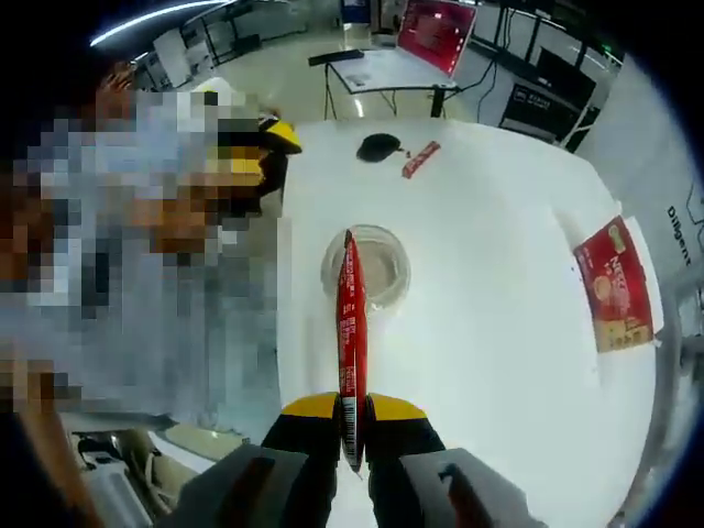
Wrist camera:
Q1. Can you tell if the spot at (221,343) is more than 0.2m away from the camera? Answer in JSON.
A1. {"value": true}

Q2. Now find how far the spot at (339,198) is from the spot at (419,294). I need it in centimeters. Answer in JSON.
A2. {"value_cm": 21.9}

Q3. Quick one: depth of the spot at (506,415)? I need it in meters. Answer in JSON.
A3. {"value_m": 0.265}

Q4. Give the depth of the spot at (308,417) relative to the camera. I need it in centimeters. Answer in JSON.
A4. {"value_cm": 8.3}

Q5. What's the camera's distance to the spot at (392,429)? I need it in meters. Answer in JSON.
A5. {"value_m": 0.075}

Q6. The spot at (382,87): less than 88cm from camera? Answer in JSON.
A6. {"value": true}

